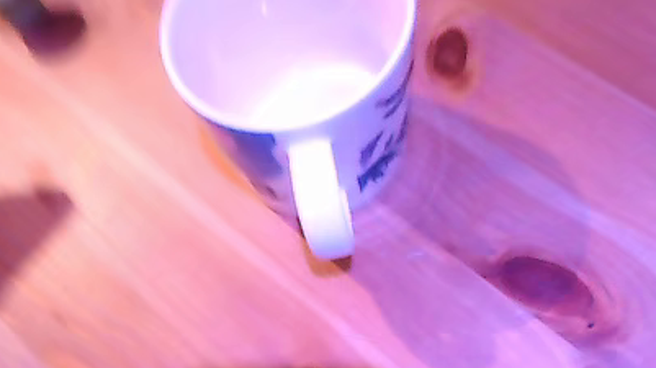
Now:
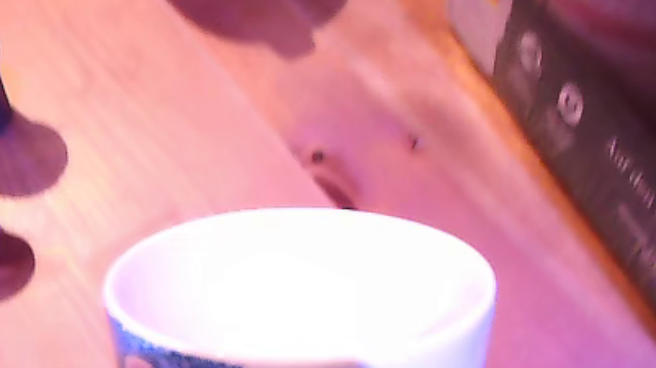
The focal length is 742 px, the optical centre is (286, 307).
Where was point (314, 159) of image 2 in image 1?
out of view
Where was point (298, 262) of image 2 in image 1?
out of view
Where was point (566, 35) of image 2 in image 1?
out of view
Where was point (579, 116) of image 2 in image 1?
out of view
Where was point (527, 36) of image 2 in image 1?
out of view
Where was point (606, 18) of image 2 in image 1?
out of view
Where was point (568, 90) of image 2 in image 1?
out of view
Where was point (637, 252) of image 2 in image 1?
out of view
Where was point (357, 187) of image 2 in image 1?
out of view
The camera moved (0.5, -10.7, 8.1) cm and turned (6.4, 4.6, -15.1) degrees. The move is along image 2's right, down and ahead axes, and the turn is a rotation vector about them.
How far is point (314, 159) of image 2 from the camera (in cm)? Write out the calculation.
Match in image 1: out of view, so can't triangulate
Depth by eye ~ 31.1 cm
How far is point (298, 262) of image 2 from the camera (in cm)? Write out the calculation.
Match in image 1: out of view, so can't triangulate
Depth by eye ~ 19.1 cm
